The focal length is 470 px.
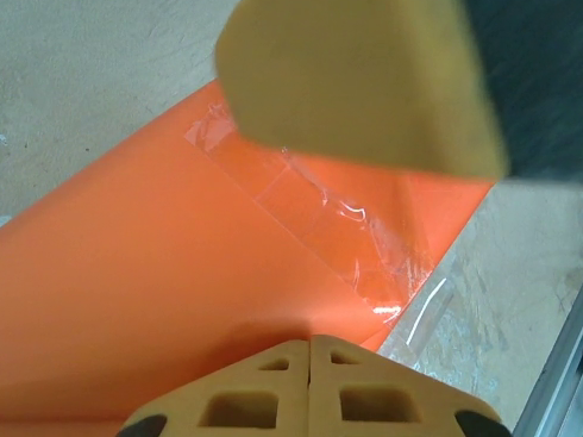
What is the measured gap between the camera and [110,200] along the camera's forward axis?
85mm

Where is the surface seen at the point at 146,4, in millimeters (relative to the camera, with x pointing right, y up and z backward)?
(-84, 124, -262)

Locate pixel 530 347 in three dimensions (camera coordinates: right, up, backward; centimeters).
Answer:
(17.7, -9.5, -34.3)

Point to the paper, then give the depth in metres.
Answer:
(143,263), 0.084 metres

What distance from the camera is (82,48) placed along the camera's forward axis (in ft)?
0.792

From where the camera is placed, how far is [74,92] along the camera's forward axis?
235mm

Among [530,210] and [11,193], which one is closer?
[11,193]

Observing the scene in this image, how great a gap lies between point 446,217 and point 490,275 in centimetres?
25.4

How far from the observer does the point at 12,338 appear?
7.6cm

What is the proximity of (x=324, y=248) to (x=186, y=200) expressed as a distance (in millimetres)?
30

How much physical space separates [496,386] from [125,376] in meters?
0.306

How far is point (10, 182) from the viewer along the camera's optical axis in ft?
0.707

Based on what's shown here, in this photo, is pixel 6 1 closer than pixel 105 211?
No

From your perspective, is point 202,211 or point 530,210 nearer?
point 202,211

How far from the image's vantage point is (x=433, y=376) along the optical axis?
29.9cm

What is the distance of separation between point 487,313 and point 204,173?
296mm

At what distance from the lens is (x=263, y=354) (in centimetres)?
8.4

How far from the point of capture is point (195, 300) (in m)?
0.087
